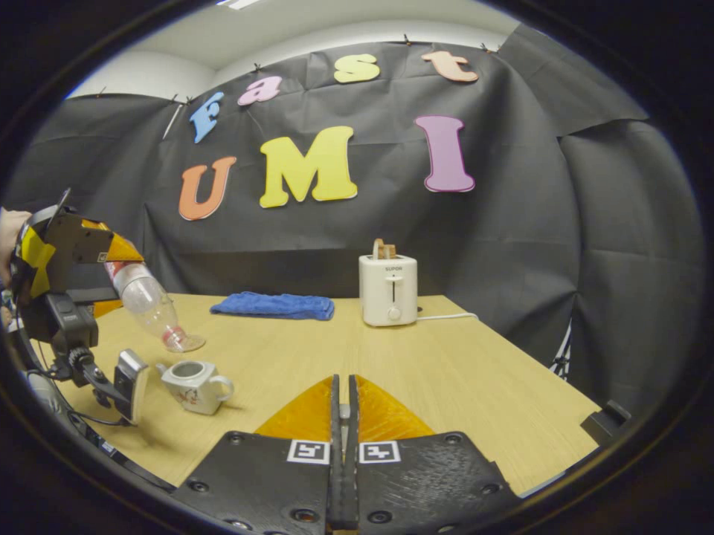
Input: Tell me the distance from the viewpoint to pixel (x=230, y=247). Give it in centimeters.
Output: 80.1
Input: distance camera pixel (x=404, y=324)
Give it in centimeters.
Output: 52.7
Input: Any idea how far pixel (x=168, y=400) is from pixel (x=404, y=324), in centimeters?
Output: 49.8
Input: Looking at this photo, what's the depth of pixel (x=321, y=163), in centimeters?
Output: 73.1
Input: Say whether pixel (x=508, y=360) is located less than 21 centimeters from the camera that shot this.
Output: No.
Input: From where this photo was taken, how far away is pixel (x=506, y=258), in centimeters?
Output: 63.3
